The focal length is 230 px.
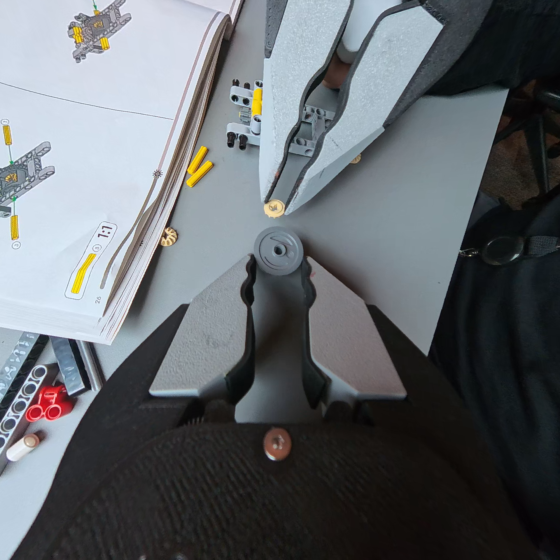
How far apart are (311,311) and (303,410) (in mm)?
78

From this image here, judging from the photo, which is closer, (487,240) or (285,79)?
(285,79)

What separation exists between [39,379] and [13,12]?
0.836 feet

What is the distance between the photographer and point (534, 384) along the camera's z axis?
6.83 inches

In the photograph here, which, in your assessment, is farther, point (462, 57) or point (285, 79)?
point (462, 57)

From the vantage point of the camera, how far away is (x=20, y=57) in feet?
0.53

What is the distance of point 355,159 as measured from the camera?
0.598ft

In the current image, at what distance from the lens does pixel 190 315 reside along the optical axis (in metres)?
0.09

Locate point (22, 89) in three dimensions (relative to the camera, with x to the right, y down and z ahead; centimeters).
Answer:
(-17.4, -12.9, 15.9)

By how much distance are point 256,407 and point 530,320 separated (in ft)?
0.71

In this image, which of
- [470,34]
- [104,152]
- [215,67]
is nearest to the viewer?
[470,34]

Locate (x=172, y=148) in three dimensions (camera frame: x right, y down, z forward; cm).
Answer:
(-7.1, -8.7, 15.5)

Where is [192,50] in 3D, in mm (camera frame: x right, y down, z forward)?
(-63, -166, 170)

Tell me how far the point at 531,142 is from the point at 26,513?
1.69 m

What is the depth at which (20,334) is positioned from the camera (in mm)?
128

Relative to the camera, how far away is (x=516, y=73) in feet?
0.69

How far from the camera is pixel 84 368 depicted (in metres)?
0.12

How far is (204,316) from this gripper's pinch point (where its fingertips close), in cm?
7.6

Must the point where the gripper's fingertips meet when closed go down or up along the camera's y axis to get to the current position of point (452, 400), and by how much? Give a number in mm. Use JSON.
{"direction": "down", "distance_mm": 47}

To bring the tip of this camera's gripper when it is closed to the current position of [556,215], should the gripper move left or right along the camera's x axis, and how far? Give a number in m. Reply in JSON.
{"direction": "right", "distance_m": 0.237}

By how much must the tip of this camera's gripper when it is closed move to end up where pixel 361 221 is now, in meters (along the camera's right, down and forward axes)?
(0.060, -0.028, 0.021)

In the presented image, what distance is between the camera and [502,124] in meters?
1.15

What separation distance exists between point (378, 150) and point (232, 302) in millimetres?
179

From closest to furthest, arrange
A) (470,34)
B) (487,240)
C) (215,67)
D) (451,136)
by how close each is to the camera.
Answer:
1. (470,34)
2. (215,67)
3. (451,136)
4. (487,240)

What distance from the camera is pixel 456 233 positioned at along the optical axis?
7.13 inches

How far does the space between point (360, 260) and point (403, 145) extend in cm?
11.3

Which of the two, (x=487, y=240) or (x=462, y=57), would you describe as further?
(x=487, y=240)
